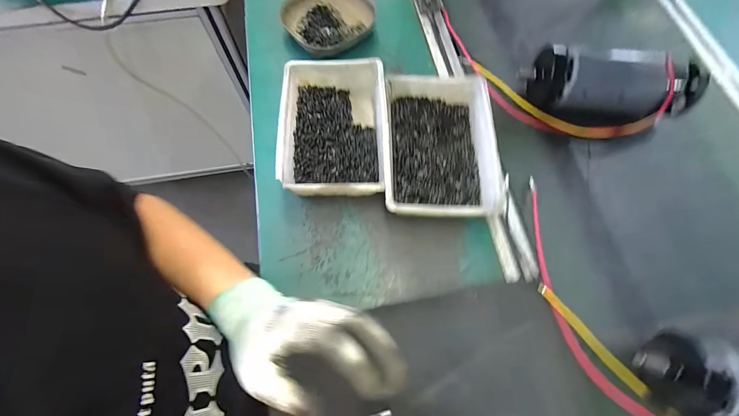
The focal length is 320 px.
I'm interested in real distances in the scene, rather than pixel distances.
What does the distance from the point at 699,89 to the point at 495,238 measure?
341 mm

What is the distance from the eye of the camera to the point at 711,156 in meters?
0.465

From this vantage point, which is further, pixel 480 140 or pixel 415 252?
pixel 480 140

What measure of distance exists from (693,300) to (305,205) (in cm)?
49.1

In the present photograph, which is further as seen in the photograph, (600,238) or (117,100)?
(117,100)

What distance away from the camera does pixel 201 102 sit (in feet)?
2.477

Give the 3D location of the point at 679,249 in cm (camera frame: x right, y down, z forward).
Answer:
(40.4, 5.5, 41.6)

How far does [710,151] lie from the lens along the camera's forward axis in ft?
1.531

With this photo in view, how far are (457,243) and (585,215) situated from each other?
0.608 ft

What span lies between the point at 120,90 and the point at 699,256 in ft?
3.577

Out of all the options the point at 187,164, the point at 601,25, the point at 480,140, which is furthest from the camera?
the point at 187,164

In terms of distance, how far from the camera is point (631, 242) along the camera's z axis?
418mm

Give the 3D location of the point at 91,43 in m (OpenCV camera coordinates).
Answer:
(-0.539, -0.319, 0.620)

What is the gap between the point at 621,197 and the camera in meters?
0.443

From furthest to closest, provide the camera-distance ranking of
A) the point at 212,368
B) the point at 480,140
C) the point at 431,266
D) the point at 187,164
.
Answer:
1. the point at 187,164
2. the point at 480,140
3. the point at 431,266
4. the point at 212,368

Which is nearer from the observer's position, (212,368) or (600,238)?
(212,368)

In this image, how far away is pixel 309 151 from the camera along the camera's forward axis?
1.431 feet

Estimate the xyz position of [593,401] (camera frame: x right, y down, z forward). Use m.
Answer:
(0.241, 0.208, 0.343)

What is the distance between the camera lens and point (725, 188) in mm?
453

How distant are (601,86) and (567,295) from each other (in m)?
0.282

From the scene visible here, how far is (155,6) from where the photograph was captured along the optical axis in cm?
57.2

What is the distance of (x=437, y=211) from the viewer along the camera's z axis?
376 millimetres

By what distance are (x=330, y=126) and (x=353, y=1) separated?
0.256 meters
